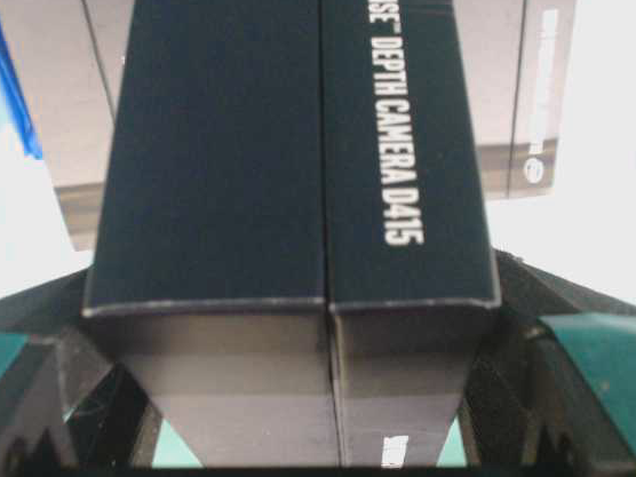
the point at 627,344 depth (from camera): 9.4 centimetres.
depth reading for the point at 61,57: 26.4 centimetres.
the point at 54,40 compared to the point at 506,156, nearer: The point at 54,40.
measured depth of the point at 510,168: 31.1 centimetres.
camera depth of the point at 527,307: 10.9 centimetres.
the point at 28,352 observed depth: 9.5 centimetres.
